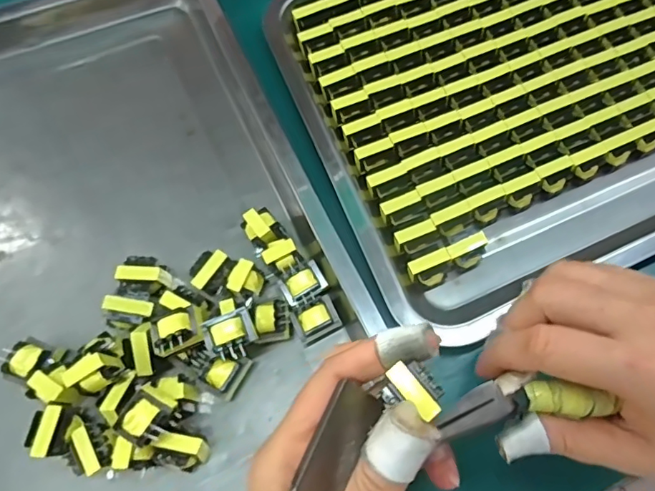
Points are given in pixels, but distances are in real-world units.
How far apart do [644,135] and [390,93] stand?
0.170 m

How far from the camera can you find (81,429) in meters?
0.291

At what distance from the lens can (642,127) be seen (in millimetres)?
293

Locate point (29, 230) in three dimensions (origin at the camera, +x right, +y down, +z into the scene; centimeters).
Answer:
(-18.0, -1.1, 36.1)

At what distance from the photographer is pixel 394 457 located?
0.566ft

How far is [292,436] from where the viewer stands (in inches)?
7.90

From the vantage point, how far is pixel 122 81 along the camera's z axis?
0.393 meters

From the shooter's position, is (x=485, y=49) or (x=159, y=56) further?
(x=159, y=56)

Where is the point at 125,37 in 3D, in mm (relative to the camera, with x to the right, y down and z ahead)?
(-143, -154, 406)

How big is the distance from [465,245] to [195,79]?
9.00 inches

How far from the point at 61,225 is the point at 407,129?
0.748 feet

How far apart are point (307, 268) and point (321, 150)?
0.079m

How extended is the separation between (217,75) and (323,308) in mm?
191

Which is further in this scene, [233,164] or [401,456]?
[233,164]

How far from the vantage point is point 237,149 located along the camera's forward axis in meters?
0.359

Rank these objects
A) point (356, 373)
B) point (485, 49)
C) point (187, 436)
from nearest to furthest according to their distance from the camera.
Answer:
point (356, 373) < point (187, 436) < point (485, 49)

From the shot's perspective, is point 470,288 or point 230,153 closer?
point 470,288

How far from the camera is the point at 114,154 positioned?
376 millimetres

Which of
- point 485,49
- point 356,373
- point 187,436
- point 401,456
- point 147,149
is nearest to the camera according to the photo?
point 401,456

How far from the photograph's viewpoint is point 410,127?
0.321 m

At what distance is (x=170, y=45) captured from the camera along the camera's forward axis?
15.61 inches

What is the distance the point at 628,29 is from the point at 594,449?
297 mm

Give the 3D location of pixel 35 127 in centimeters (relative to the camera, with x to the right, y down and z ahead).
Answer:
(-19.3, -8.2, 39.2)
